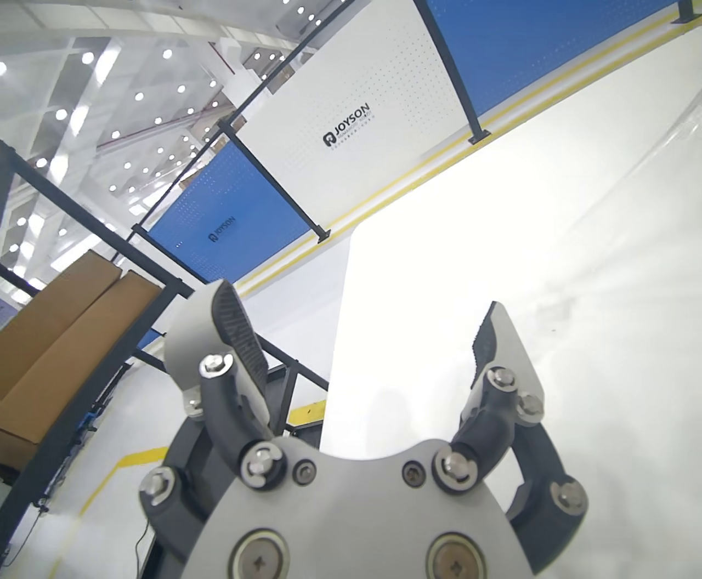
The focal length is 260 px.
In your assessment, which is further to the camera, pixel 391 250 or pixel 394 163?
pixel 394 163

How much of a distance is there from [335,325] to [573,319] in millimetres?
1301

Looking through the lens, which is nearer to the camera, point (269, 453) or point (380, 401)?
point (269, 453)

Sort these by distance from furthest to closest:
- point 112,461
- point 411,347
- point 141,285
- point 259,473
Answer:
point 112,461, point 141,285, point 411,347, point 259,473

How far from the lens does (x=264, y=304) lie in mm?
2221

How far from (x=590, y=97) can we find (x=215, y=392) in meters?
0.508

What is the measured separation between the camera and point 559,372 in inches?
6.17

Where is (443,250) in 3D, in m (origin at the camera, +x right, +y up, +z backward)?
(0.100, 0.045, -0.305)

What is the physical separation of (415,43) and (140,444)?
331.2 centimetres

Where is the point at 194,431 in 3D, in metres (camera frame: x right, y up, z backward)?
(-0.053, -0.046, -0.082)

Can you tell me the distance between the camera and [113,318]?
1.332ft

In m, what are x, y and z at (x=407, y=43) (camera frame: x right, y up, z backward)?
(0.299, 1.519, -1.535)

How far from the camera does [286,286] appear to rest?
2186 millimetres

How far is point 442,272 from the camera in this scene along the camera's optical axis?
283 mm

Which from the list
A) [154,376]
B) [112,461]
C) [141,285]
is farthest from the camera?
[154,376]

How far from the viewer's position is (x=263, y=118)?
185.2 cm

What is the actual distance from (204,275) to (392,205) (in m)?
2.770

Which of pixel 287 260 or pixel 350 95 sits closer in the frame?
pixel 350 95

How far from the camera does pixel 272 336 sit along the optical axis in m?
1.757

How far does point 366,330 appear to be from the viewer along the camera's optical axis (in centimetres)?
29.6

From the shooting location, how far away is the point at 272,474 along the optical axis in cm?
6.1

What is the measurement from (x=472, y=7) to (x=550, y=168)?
1926mm

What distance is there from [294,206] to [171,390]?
6.058ft
